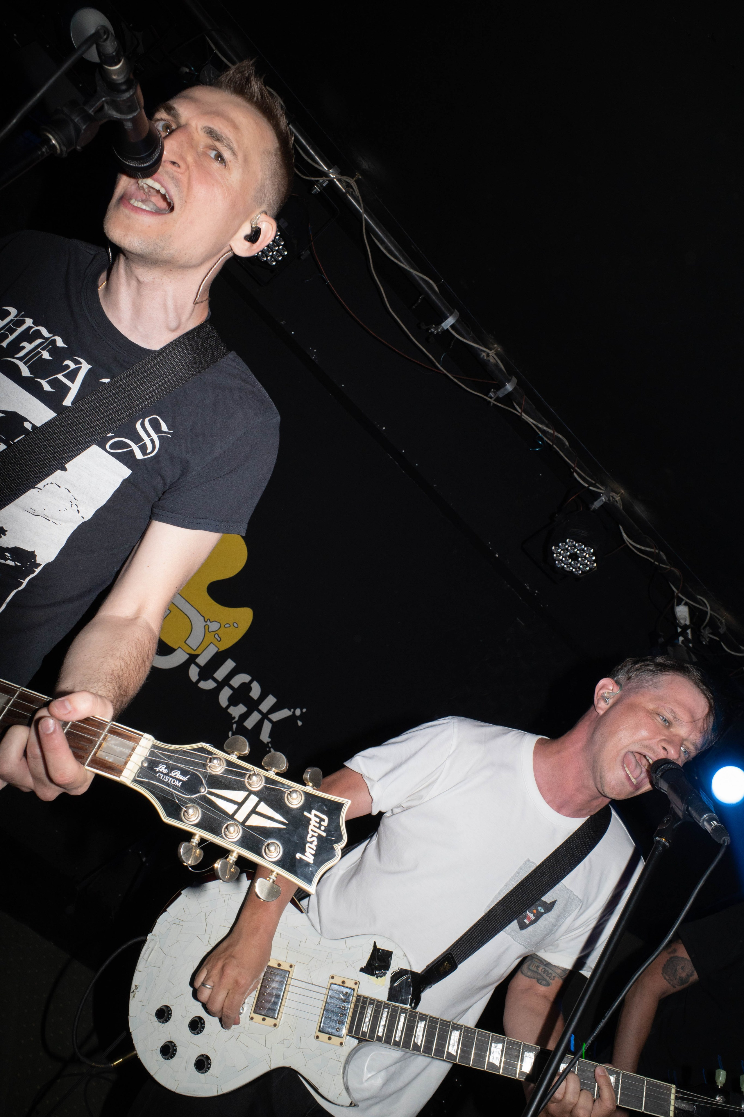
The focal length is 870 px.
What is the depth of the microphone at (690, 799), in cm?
118.2
